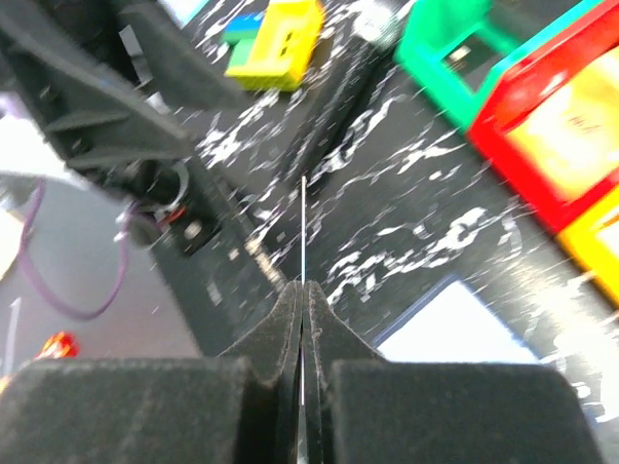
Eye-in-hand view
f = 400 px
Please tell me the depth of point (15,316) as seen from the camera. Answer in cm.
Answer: 65.1 centimeters.
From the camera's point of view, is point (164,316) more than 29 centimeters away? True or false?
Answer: True.
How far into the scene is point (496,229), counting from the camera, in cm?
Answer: 37.0 centimeters.
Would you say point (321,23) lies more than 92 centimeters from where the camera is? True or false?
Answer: False.
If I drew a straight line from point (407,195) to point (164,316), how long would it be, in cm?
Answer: 33.6 centimeters.
